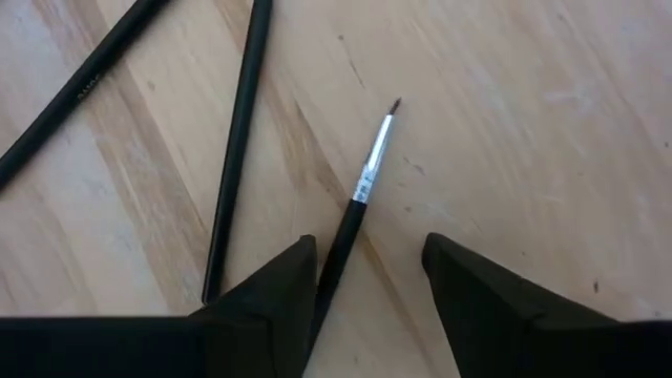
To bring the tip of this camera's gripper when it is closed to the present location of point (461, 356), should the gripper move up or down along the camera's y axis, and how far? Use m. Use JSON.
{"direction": "down", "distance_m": 0.019}

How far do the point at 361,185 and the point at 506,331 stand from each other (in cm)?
4.7

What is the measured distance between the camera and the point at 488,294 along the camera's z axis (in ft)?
0.223

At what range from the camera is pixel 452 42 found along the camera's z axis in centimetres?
9.0

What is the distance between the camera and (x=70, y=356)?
35 millimetres

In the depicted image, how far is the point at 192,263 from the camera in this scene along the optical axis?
93 mm

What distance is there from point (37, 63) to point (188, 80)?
0.043 meters

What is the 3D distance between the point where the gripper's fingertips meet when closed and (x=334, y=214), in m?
0.024

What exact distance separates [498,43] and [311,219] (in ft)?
0.225

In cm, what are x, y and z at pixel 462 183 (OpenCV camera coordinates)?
(3.3, -0.2, 9.1)

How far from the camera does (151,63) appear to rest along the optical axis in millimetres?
93

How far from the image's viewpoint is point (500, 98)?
0.090 metres

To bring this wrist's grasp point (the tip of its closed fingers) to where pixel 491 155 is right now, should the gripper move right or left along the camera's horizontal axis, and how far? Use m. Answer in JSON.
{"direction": "right", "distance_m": 0.031}

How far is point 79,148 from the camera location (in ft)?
0.306

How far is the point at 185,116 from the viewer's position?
0.303ft

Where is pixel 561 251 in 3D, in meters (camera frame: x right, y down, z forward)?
(0.060, 0.016, 0.090)

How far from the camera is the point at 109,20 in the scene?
9.3 centimetres

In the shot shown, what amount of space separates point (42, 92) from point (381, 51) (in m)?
0.094

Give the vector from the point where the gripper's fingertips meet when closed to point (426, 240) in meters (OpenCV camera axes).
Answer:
(0.014, -0.005, -0.017)

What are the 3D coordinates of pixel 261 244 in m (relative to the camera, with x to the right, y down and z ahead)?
(-0.021, 0.015, 0.093)

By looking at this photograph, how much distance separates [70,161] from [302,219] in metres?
0.067
